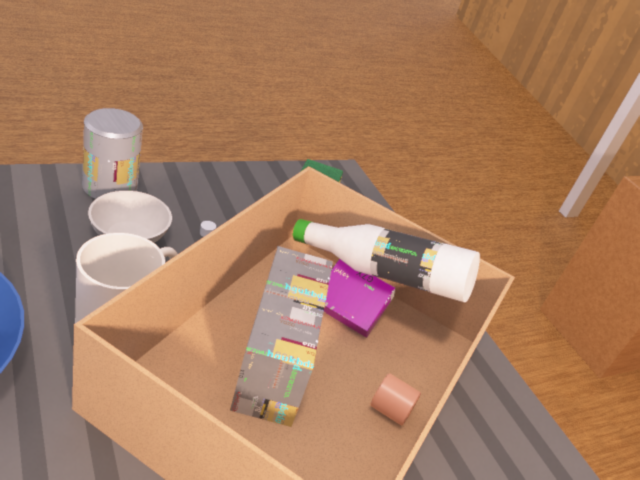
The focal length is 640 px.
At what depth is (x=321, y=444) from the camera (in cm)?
66.1

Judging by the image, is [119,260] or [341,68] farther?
[341,68]

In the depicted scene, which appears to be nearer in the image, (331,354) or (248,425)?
(248,425)

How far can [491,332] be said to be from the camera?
2.34m

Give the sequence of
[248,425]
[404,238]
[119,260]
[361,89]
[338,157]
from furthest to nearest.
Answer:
[361,89] > [338,157] > [404,238] > [119,260] > [248,425]

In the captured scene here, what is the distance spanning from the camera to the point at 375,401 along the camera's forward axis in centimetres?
69.4

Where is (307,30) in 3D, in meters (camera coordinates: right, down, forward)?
(-0.084, -1.408, 4.309)

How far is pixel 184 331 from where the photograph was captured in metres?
0.73

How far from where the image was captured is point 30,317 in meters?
0.70

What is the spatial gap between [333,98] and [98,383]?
314.5 cm

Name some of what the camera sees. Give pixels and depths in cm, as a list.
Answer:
- can (111, 152): 83.2 cm
- bowl (130, 215): 86.1 cm

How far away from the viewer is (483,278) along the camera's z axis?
792 millimetres

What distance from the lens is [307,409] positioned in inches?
27.23

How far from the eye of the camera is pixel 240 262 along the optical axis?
0.80 metres

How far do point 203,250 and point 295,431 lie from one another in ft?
0.70

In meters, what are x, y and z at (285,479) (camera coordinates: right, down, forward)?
(-0.027, 0.186, 0.497)

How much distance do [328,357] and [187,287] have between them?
18.6cm

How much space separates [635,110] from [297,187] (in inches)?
97.74
